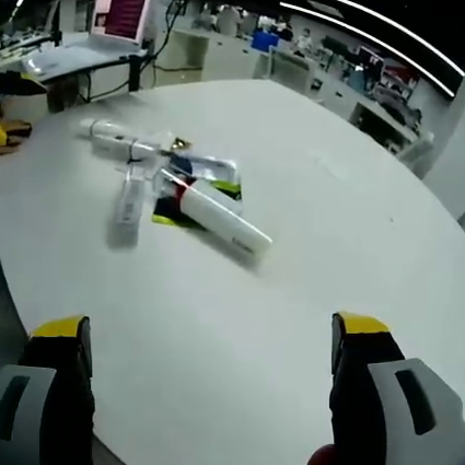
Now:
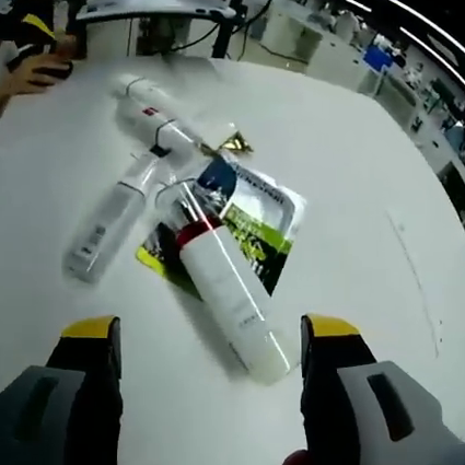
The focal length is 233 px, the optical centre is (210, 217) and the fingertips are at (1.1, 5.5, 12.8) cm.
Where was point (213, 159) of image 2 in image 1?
[170, 157]
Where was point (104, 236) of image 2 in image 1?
[134, 208]
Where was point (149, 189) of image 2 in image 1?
[144, 180]
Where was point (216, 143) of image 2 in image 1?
[168, 147]
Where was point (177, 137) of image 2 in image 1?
[142, 149]
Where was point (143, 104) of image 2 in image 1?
[109, 136]
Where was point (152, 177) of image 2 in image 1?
[141, 175]
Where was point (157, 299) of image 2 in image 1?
[176, 237]
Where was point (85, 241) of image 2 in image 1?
[123, 214]
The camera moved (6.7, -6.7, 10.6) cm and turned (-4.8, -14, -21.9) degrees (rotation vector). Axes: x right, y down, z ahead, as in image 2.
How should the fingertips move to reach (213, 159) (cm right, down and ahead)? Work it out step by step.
Match in image 1: (170, 157)
Lens distortion: small
Corrected for the turn = (170, 157) rotated by (4.8, 14, 21.9) degrees = (255, 136)
Parallax in x = 255 − 213 = 42 px
Pixels from centre = 255 − 210 = 45 px
Depth = (focal length × move right − pixels from centre × move ahead) / parallax = (233 × 6.7 − 45 × 10.6) / 42 = (1561.1 − 477) / 42 = 1084.1 / 42 = 25.8 cm
Right of the camera ≈ 0.4 cm
Down from the camera ≈ -6.6 cm
From the fingertips = (right, down, depth) − fingertips = (0.4, -6.6, 25.8) − (1.1, 5.5, 12.8) = (-0.7, -12.1, 13.0) cm
If I closed now, would that point be between the fingertips? no
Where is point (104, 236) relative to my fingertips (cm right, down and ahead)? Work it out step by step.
Match in image 1: (134, 208)
Lens distortion: small
Corrected for the turn = (134, 208) rotated by (4.8, 14, 21.9) degrees = (204, 173)
Parallax in x = 204 − 104 = 100 px
Pixels from centre = 204 − 210 = -6 px
Depth = (focal length × move right − pixels from centre × move ahead) / parallax = (233 × 6.7 − (-6) × 10.6) / 100 = (1561.1 − (-63.6)) / 100 = 1624.7 / 100 = 16.2 cm
Right of the camera ≈ -7.9 cm
Down from the camera ≈ 1.5 cm
From the fingertips = (right, down, depth) − fingertips = (-7.9, 1.5, 16.2) − (1.1, 5.5, 12.8) = (-9.0, -4.0, 3.4) cm
If I closed now, would that point be between the fingertips? no
